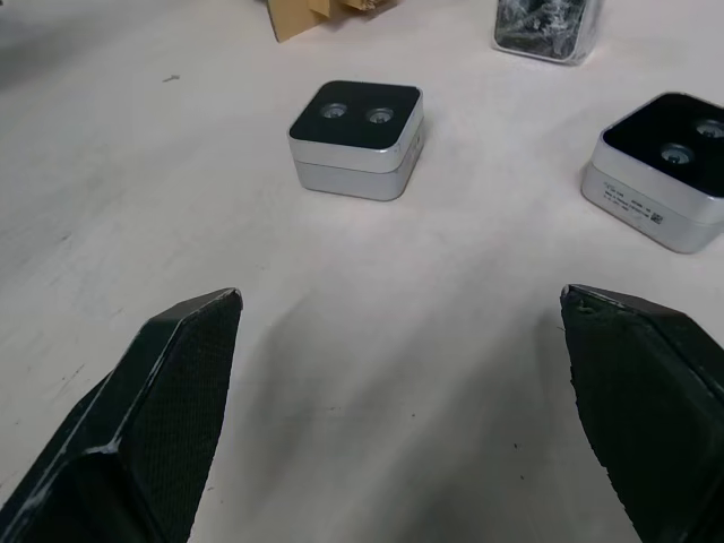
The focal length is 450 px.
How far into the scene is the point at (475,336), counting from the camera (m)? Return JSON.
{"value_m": 0.123}
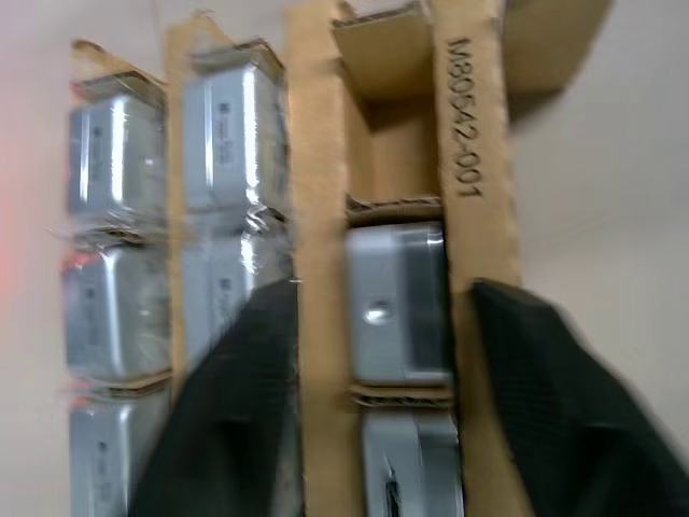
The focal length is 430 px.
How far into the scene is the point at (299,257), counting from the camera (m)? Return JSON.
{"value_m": 0.116}
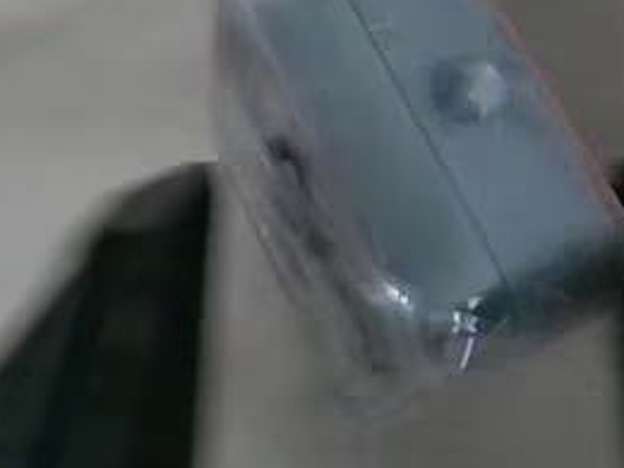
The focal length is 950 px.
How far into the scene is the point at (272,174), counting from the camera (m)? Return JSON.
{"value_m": 0.094}
